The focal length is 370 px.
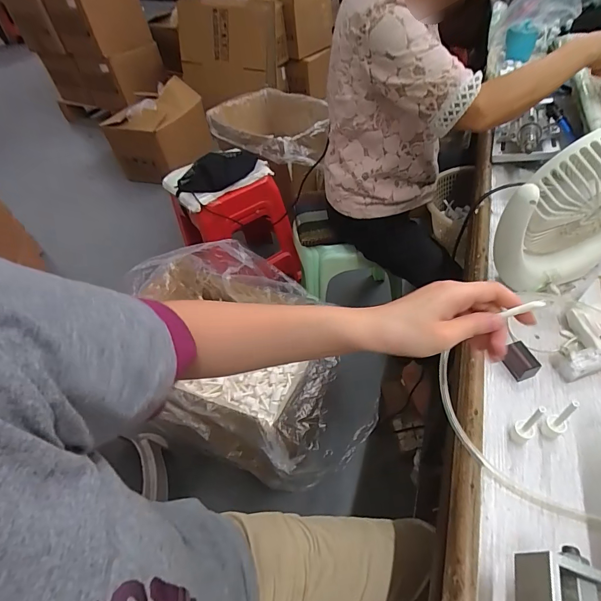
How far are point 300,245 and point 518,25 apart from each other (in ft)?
3.12

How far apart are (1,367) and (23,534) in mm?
69

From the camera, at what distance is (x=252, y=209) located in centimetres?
126.3

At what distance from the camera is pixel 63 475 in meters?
0.19

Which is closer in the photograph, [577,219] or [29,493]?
[29,493]

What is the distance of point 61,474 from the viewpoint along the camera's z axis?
19.3cm

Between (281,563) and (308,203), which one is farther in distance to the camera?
(308,203)

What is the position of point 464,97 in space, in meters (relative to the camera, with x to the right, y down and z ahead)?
(0.263, -0.322, 0.558)

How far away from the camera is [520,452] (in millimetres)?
342

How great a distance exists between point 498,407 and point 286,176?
4.213 ft

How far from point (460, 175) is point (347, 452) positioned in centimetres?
79.9

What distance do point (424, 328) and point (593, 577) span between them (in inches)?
7.61

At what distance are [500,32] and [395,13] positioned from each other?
2.774ft

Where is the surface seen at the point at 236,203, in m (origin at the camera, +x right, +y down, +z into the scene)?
(-0.195, -0.316, 1.233)

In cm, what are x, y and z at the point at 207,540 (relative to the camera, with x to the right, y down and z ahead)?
(-9.2, 24.5, 38.6)

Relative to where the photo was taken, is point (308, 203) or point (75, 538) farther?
point (308, 203)

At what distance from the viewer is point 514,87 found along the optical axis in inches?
21.51

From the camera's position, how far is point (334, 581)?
42.7 cm

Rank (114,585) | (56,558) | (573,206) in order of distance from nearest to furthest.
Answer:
(56,558)
(114,585)
(573,206)

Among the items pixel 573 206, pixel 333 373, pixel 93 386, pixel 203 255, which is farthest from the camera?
pixel 203 255

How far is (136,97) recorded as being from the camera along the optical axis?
8.091ft

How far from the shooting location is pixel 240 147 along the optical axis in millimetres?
1487

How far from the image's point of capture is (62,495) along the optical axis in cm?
19.2
